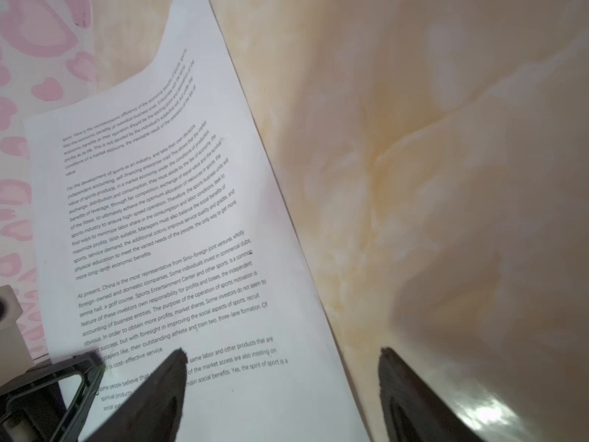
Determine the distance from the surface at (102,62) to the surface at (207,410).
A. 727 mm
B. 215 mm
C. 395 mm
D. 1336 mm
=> C.
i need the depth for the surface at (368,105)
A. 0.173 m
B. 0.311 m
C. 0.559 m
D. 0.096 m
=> D.
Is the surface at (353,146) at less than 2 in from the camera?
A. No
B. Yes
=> A.
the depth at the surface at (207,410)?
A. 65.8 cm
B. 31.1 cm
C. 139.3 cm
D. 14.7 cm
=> D.
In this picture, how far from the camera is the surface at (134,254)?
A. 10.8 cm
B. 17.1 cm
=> B.
